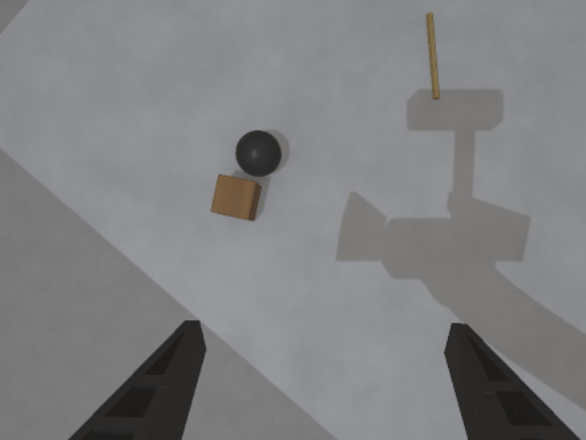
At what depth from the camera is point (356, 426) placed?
0.34 m

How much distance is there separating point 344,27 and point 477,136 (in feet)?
0.52

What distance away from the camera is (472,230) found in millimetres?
339

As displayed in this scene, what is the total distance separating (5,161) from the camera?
3.463ft

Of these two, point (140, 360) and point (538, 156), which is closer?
point (538, 156)

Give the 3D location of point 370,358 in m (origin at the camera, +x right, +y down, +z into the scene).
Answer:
(0.070, 0.125, 0.339)

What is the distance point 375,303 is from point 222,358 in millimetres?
752

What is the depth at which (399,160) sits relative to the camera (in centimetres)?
34.7

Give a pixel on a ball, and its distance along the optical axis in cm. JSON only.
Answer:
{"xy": [258, 153], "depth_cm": 31.6}

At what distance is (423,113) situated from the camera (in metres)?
0.35

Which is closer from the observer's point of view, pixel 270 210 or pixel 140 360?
pixel 270 210

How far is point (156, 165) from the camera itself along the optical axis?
0.36 metres

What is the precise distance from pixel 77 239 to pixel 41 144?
75.0cm

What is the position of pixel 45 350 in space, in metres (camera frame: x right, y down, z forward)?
(-0.643, 0.342, 1.022)

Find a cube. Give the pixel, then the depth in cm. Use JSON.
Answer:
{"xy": [235, 197], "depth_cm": 32.2}

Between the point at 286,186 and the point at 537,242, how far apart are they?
23.3cm

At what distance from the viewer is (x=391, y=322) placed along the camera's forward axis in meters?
0.34

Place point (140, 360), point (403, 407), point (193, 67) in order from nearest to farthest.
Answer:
1. point (403, 407)
2. point (193, 67)
3. point (140, 360)

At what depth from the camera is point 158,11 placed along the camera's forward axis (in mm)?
369
